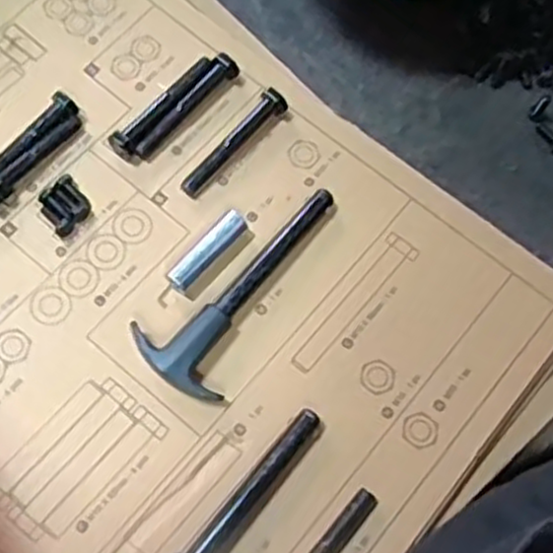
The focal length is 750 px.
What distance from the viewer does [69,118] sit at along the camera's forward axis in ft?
1.37

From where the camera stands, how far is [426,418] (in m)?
0.37

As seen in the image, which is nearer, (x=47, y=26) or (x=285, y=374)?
(x=285, y=374)

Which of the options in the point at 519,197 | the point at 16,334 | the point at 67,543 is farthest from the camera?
the point at 519,197

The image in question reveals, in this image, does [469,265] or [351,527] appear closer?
[351,527]

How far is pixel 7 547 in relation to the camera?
1.129ft

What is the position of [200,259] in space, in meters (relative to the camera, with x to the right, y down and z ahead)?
(-0.039, -0.009, 0.387)

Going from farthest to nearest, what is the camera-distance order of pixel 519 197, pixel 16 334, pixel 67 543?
pixel 519 197
pixel 16 334
pixel 67 543

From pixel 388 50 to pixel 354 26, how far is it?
27 mm

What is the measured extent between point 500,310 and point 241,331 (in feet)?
0.45

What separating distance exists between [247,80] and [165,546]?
0.26 meters

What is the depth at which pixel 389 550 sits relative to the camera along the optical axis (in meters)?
0.35

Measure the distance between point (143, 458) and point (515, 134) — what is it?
0.28 m

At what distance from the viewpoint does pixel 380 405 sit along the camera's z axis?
37.4 centimetres

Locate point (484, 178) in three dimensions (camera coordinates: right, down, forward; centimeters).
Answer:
(12.3, -5.8, 44.0)

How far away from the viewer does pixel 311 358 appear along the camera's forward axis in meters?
0.38

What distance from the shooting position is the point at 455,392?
37.8 centimetres

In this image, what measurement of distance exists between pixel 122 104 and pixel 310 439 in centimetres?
21.8

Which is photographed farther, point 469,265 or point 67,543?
point 469,265

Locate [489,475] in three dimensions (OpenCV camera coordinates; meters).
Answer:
(0.107, 0.100, 0.370)

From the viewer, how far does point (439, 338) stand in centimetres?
38.8

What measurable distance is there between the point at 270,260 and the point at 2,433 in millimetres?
156

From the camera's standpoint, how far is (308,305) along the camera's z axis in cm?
39.4
